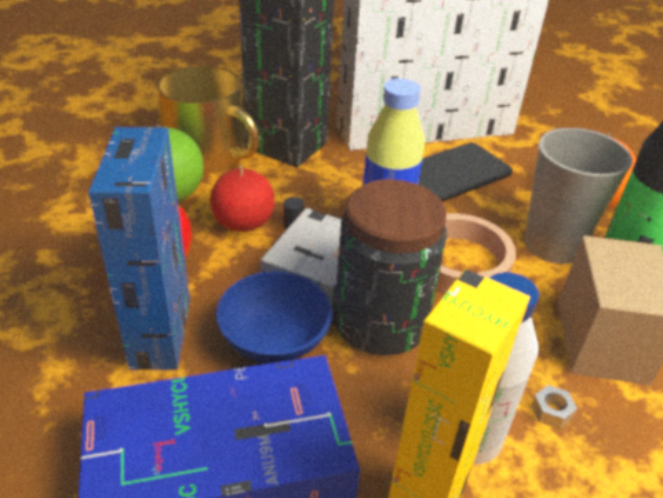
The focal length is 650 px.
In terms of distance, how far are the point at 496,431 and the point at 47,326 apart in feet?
1.177

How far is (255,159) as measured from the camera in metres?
0.734

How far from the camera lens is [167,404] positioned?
43.4 cm

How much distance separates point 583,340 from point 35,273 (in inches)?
18.23

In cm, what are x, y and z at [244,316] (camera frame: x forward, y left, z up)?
(53.9, 7.2, -5.6)

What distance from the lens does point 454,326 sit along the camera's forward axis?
298mm

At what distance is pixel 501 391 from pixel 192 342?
0.248 metres

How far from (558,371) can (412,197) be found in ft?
0.605

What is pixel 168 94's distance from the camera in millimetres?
709

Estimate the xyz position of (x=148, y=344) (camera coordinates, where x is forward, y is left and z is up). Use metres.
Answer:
(0.481, 0.136, -0.070)

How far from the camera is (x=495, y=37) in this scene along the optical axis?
2.329 ft

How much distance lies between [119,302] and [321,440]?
0.552ft

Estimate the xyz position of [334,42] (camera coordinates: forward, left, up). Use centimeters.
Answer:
(99.1, -0.4, 31.5)

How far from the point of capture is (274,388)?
1.473ft

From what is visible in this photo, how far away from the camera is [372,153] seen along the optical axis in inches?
22.14

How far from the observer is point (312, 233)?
0.590m

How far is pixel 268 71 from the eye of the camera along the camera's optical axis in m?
0.667
